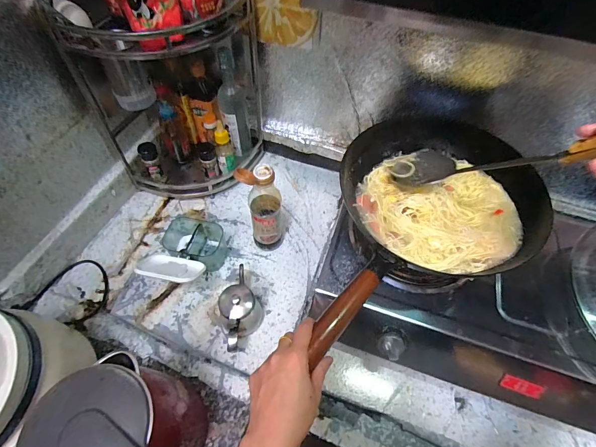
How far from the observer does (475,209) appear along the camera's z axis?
0.545 meters

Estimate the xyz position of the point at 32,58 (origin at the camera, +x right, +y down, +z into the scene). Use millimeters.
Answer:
(-420, -262, 507)

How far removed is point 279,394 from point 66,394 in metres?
0.236

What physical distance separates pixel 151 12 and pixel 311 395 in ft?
1.895

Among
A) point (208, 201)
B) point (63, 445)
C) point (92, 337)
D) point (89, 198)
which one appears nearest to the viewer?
point (63, 445)

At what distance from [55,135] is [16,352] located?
0.377 meters

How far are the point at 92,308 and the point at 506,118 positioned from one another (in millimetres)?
890

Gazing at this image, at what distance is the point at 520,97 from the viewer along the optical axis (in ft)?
1.939

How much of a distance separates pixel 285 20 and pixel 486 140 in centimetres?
43.4

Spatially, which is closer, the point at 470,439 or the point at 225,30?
the point at 470,439

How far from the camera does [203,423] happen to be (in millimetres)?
537

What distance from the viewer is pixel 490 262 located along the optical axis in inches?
18.87

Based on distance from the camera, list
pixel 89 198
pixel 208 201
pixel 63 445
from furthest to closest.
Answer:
pixel 208 201 → pixel 89 198 → pixel 63 445

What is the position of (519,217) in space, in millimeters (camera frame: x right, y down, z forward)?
(359, -10, 526)

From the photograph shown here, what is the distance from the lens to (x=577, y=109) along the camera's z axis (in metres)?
0.566

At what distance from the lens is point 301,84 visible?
713mm

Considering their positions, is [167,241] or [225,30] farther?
[167,241]

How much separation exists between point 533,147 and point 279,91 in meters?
0.539

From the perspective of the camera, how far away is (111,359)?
39.0cm

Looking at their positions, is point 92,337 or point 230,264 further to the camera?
point 230,264

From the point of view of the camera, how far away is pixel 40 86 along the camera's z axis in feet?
1.734

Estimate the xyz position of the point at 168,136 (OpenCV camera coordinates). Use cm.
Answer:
(-31.6, -21.0, 78.0)

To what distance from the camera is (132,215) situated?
0.758 metres
